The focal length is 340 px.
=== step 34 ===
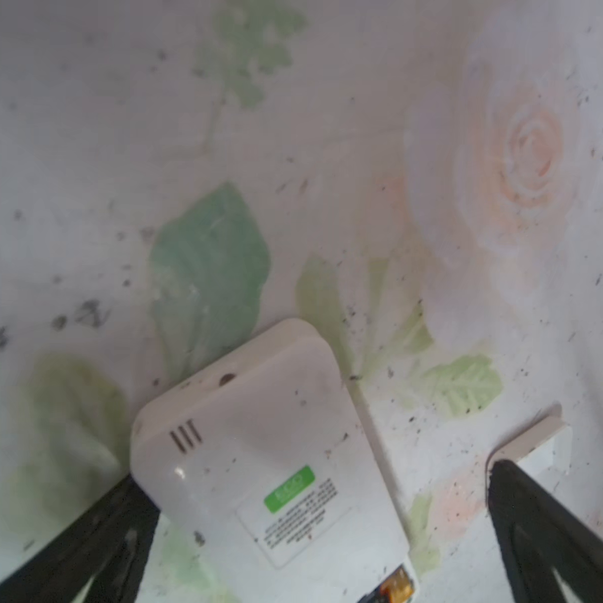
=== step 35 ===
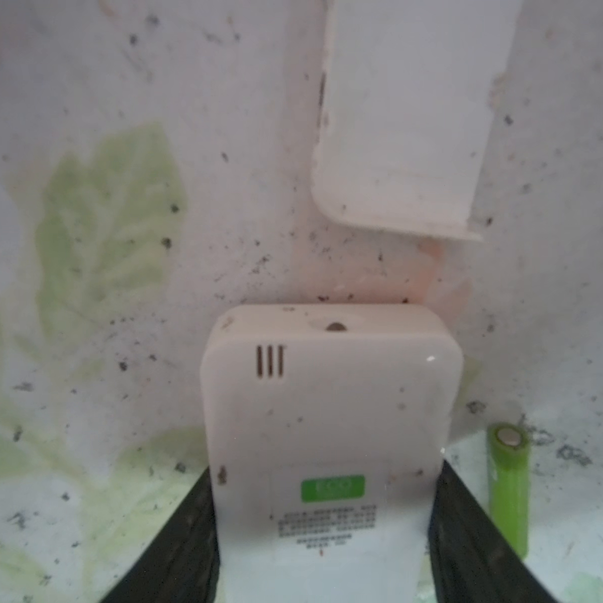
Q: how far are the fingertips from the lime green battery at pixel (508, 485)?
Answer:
0.052 meters
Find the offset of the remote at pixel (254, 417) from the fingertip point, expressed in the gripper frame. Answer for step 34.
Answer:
Left by 0.018 meters, up by 0.022 meters and forward by 0.002 meters
